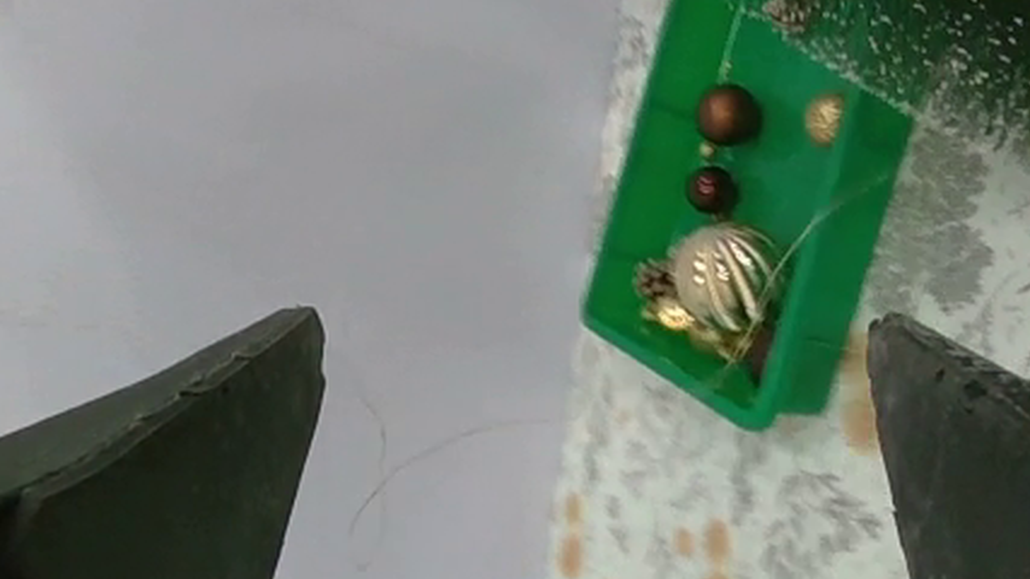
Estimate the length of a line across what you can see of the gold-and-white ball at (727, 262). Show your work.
True size ~ 7.2 cm
Edges: (727, 223), (727, 331)
Size in pixels = 331 - 223 = 108 px
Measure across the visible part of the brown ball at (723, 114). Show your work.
True size ~ 4.6 cm
Edges: (698, 114), (761, 114)
Size in pixels = 761 - 698 = 63 px
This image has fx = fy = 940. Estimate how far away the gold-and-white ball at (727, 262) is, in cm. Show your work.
Depth = focal length * true size / size in pixels = 940 * 7.2 / 108 = 62.7 cm
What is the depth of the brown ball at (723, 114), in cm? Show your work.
Depth = focal length * true size / size in pixels = 940 * 4.6 / 63 = 68.6 cm
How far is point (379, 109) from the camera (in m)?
0.809
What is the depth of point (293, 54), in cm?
77.5
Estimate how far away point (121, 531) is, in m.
0.089
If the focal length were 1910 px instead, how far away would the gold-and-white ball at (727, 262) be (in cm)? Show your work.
Depth = focal length * true size / size in pixels = 1910 * 7.2 / 108 = 127.3 cm
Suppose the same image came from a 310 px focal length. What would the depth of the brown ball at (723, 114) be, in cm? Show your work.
Depth = focal length * true size / size in pixels = 310 * 4.6 / 63 = 22.6 cm
